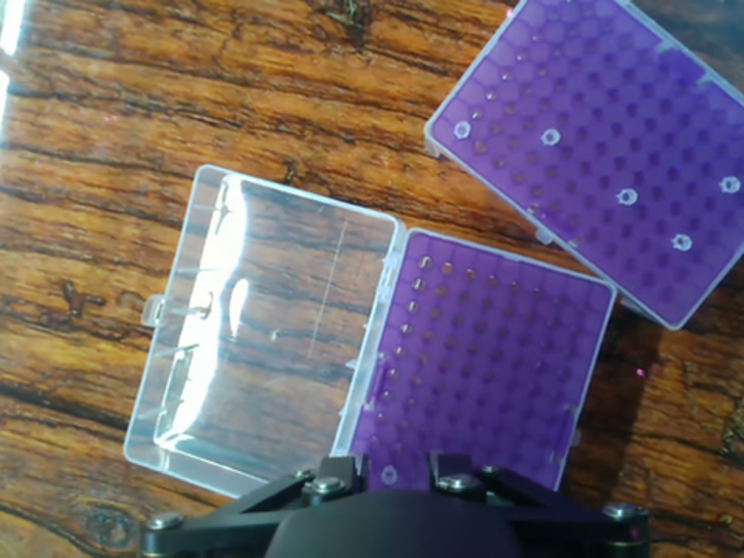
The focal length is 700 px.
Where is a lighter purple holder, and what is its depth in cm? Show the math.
Pixel: (648, 168)
Edge pixels: (543, 239), (690, 54)
Size in pixels = √((690 − 543)² + (239 − 54)²) = 236 px
True size ≈ 8.5 cm
Depth = focal length × true size / size in pixels = 700 × 8.5 / 236 = 25.2 cm
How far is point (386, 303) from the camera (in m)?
0.262
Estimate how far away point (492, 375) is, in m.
0.263
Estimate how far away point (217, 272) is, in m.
0.303
